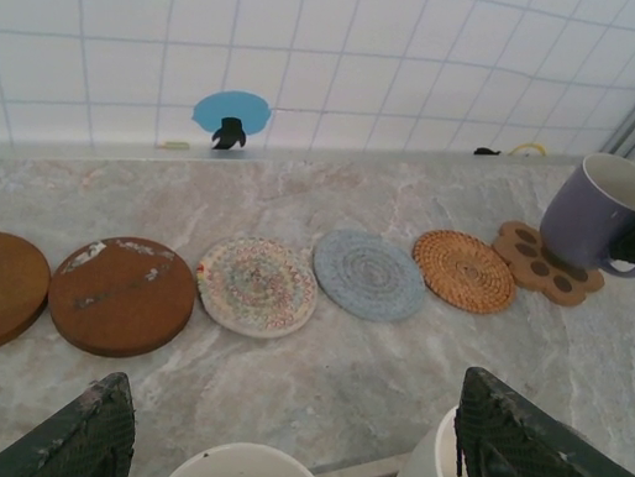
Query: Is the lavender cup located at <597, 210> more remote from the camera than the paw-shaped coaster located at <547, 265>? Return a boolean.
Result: false
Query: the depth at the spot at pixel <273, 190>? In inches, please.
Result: 20.3 in
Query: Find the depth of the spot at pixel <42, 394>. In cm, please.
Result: 30.8 cm
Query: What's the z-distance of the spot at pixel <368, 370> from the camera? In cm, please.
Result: 39.1 cm
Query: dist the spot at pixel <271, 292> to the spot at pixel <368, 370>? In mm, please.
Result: 102 mm
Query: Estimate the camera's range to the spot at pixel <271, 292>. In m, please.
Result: 0.411 m
